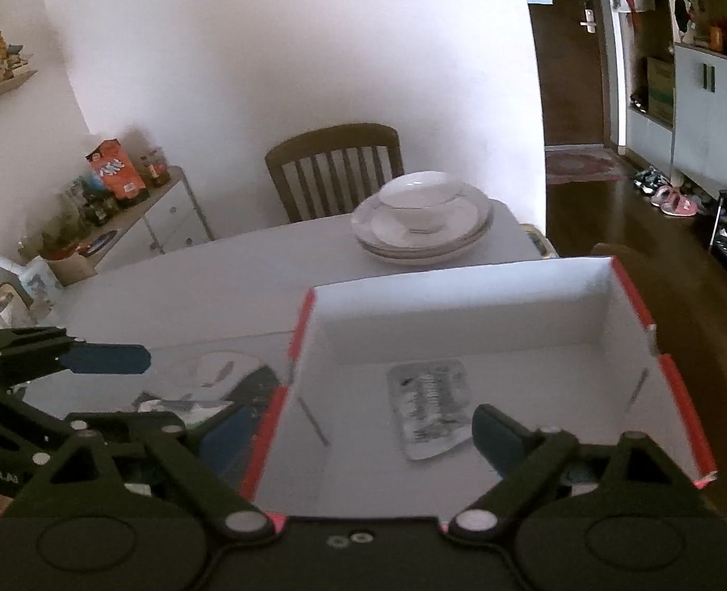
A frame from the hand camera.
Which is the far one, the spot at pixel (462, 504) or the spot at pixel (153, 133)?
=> The spot at pixel (153, 133)
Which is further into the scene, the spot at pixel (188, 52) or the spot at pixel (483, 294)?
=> The spot at pixel (188, 52)
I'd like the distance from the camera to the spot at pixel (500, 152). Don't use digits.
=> One thousand two hundred fifteen millimetres
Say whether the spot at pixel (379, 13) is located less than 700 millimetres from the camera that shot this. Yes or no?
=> No
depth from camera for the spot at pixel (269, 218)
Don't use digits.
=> One thousand four hundred forty-one millimetres
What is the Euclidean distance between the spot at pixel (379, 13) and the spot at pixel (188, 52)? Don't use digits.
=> Six hundred thirty-six millimetres
